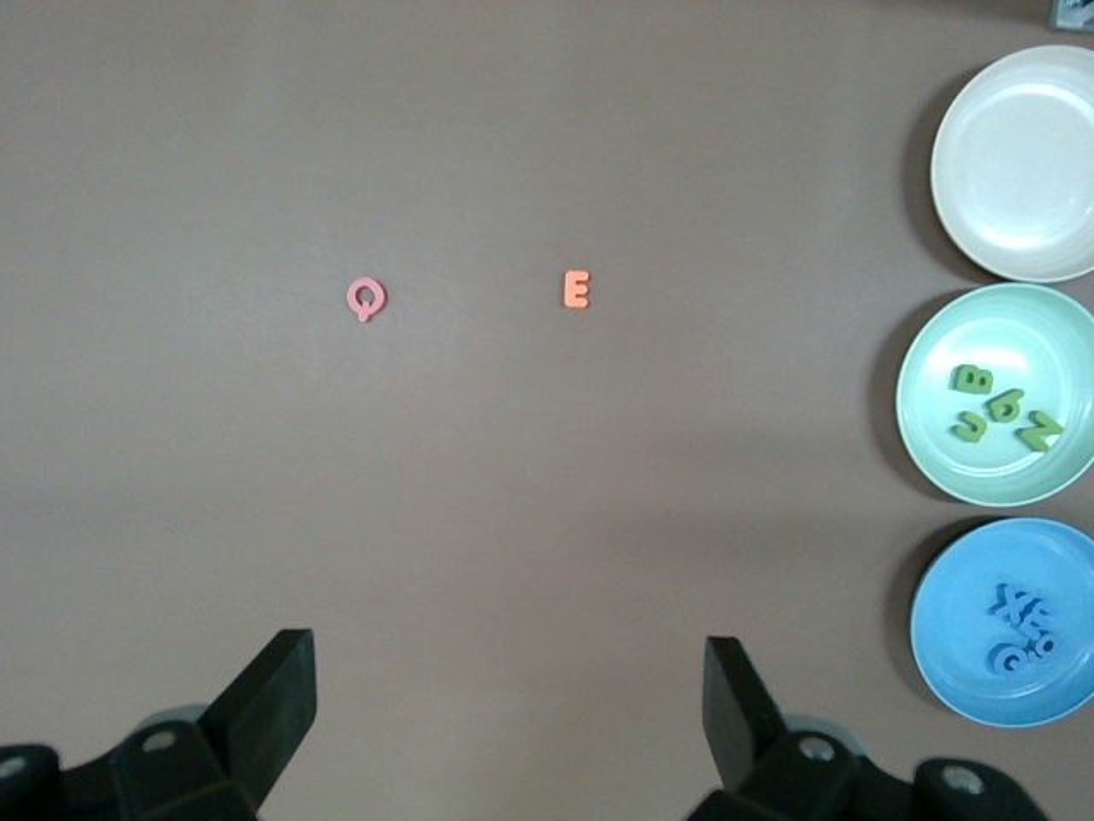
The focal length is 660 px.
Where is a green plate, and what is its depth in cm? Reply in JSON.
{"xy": [997, 375], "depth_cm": 60.1}
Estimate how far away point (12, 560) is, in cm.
61.4
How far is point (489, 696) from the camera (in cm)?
62.7
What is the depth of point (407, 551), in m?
0.616
